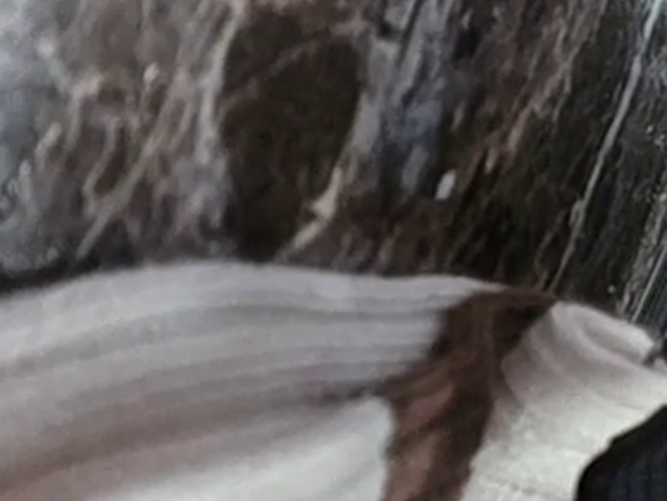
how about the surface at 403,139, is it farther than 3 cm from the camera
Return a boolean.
True
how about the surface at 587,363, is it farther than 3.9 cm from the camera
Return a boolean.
True
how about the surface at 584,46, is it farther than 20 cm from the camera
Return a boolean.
False
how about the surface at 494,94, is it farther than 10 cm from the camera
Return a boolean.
False
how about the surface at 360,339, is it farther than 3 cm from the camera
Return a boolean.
True
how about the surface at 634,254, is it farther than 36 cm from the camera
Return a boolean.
False
